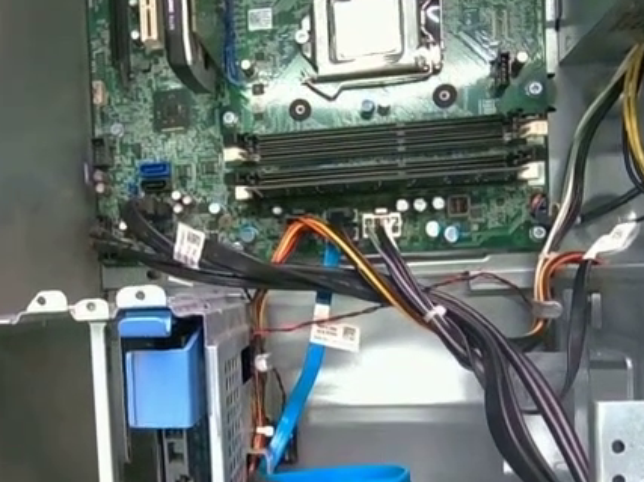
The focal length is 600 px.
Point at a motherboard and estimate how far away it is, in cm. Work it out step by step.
Position in the image: (356, 82)
Edges: (92, 97), (552, 97)
Span in pixels = 552 - 92 = 460 px
True span ≈ 24.7 cm
Depth = focal length * true span / span in pixels = 600 * 24.7 / 460 = 32.2 cm
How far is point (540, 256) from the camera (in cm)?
29.6
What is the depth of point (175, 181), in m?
0.340
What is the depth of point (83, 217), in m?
0.330
